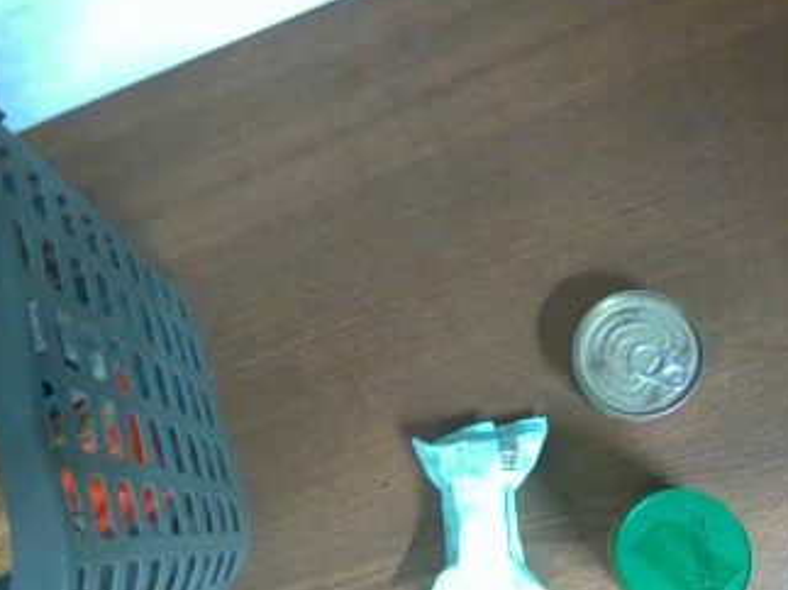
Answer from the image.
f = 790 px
1. Sorting the image centre and the tin can at <637, 349> by x ascending, which comes first, the object or the centre?
the centre
2. If the tin can at <637, 349> had to be moved to sit on the centre marker, should it go right or left?
left
